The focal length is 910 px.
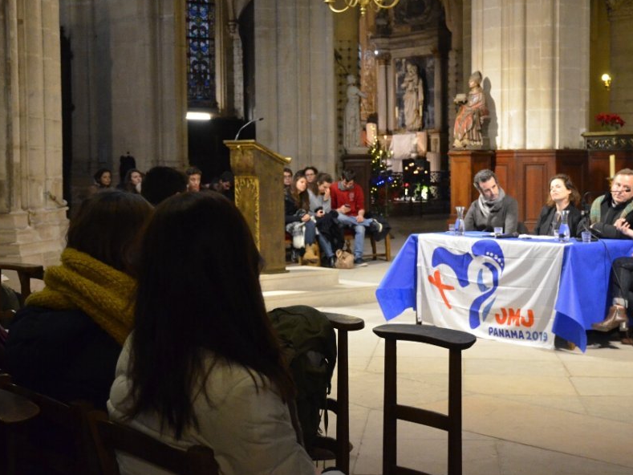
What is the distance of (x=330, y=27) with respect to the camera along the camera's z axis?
615 inches

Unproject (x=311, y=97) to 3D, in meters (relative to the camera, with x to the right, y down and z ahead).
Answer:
(-0.08, -2.41, 15.55)

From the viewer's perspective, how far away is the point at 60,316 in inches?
87.5

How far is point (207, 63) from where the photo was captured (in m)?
27.5

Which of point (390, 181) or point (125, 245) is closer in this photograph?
point (125, 245)

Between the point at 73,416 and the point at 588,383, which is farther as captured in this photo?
the point at 588,383

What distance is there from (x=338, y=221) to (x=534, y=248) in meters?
4.69

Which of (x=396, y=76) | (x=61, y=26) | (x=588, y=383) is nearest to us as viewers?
(x=588, y=383)

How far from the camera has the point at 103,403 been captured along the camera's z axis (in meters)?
2.23

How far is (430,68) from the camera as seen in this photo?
28.2m

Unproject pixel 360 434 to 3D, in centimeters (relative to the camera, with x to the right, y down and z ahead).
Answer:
(22, 96, 447)

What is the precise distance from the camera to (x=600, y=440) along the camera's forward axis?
170 inches

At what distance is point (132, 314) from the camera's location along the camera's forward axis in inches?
84.2

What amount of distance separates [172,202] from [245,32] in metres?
26.9

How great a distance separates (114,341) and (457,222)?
215 inches

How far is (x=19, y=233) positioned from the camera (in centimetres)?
786

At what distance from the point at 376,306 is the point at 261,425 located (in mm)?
6864

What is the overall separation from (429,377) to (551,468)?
1773 mm

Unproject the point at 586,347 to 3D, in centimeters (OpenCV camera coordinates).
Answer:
(194, 78, 653)

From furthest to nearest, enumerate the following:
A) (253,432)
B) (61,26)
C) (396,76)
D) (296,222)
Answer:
(396,76), (61,26), (296,222), (253,432)

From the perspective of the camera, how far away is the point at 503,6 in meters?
11.5

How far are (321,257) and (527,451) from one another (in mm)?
6853

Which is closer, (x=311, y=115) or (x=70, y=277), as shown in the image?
(x=70, y=277)
